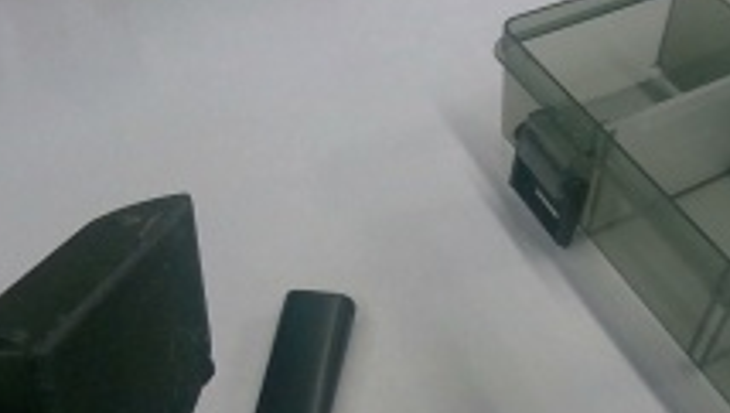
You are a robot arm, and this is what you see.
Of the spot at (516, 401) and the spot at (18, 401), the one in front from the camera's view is the spot at (18, 401).
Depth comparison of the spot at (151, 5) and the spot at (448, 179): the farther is the spot at (151, 5).
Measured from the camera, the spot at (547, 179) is 19.1 centimetres away.
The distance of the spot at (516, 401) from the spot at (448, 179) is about 7.6 centimetres.
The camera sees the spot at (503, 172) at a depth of 22.5 centimetres.
